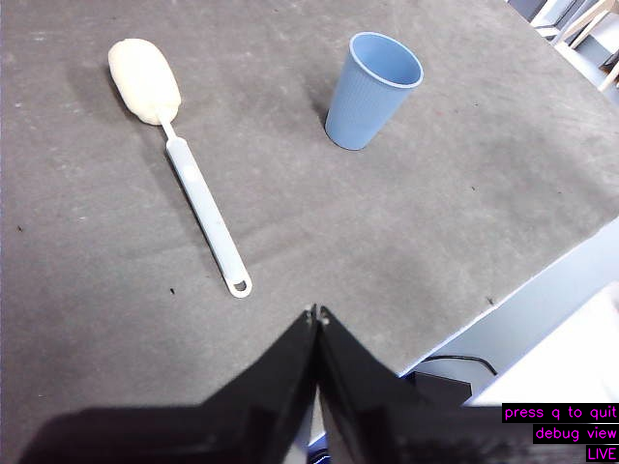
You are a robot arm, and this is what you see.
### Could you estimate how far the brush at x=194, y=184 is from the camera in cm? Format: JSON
{"value_cm": 39.5}

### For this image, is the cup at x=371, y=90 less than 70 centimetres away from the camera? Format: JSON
{"value": true}

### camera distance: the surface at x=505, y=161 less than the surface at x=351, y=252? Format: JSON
{"value": false}

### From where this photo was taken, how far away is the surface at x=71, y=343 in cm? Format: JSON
{"value_cm": 30.8}

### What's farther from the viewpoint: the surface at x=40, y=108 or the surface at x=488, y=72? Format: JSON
{"value": "surface at x=488, y=72"}

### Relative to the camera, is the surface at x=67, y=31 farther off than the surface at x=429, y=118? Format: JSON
{"value": false}

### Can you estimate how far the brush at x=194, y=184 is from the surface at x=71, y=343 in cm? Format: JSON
{"value_cm": 16.2}

